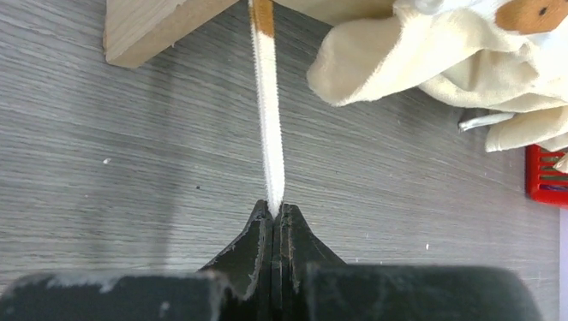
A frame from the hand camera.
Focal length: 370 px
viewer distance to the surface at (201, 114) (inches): 8
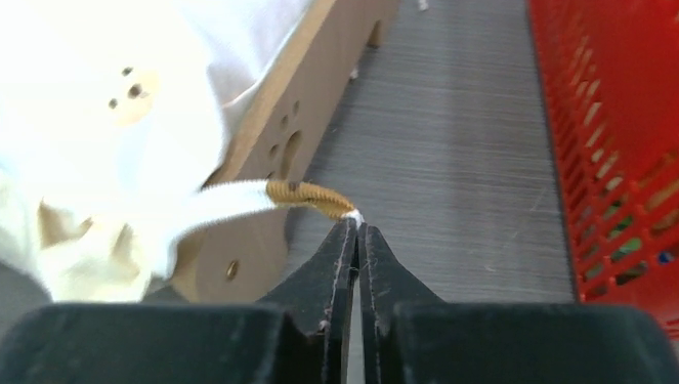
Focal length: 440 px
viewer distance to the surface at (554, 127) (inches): 15
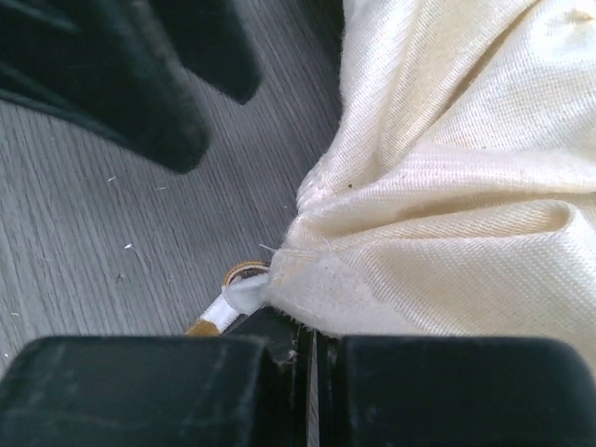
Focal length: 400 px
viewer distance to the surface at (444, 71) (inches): 4
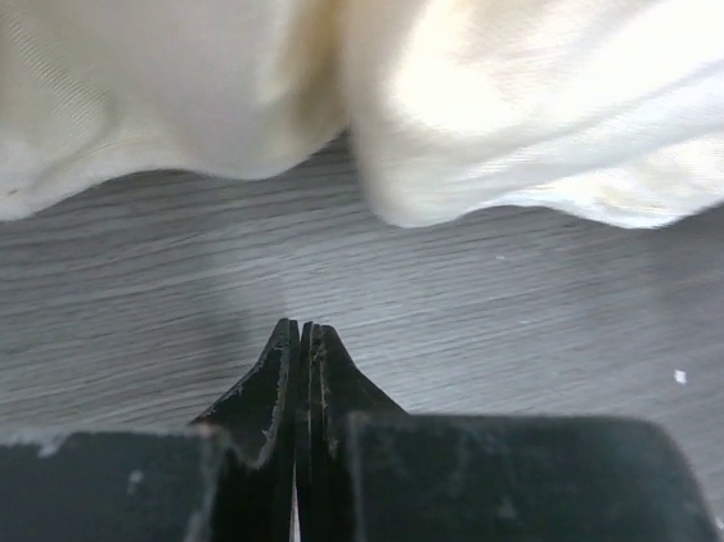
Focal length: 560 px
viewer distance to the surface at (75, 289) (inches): 6
